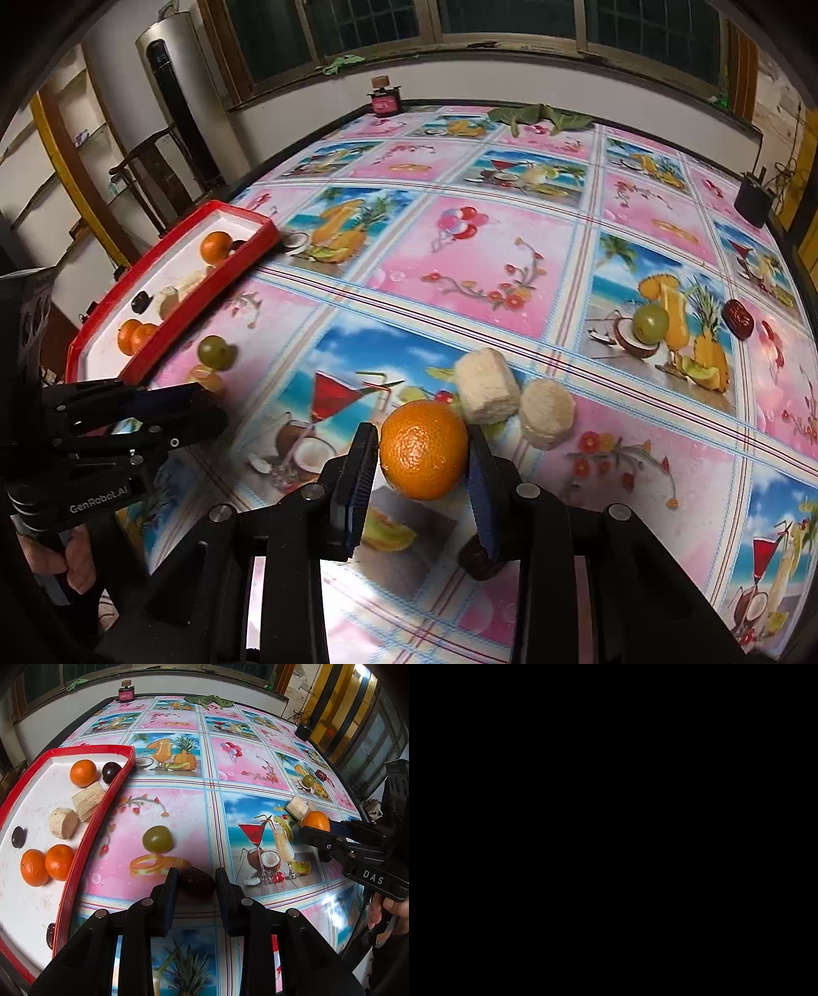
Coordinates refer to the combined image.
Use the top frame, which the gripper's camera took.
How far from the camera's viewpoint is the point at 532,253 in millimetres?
210

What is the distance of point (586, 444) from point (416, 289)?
14.0cm

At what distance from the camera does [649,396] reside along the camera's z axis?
0.455 feet

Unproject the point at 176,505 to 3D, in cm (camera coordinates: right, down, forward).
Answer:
(-15.5, 9.9, 13.9)

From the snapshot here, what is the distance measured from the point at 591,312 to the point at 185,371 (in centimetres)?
29.8

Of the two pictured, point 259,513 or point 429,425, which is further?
point 429,425

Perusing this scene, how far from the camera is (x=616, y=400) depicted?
0.467 ft

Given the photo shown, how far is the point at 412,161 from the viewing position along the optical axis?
33.1 cm

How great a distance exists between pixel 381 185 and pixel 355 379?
230 millimetres

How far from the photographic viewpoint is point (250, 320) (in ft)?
0.716

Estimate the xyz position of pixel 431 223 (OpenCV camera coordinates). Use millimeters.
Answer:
(12, -105, 245)

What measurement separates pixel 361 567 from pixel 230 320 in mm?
207

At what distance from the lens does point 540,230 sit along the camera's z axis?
0.733 feet

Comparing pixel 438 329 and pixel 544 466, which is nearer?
pixel 544 466

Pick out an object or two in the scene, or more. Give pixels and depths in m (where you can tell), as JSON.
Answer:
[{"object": "black cup", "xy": [752, 200]}, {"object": "green fruit", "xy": [651, 319], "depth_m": 0.144}, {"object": "dark red date", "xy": [739, 317]}]

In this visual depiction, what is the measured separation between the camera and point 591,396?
14.6 cm

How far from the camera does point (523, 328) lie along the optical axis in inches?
6.93

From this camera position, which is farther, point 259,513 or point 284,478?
point 284,478
